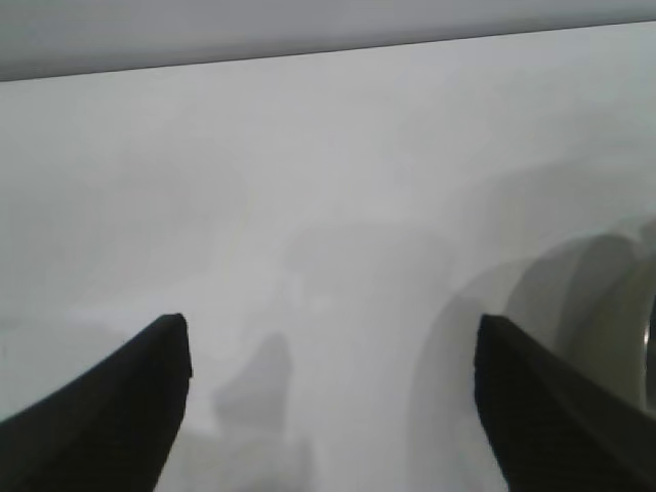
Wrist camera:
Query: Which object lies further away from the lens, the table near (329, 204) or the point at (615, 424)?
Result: The table near (329, 204) is more distant.
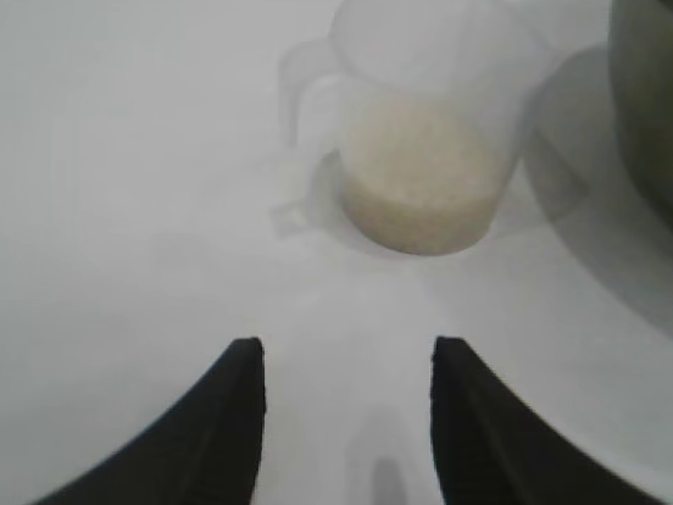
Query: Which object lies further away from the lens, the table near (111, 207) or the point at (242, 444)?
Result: The table near (111, 207) is more distant.
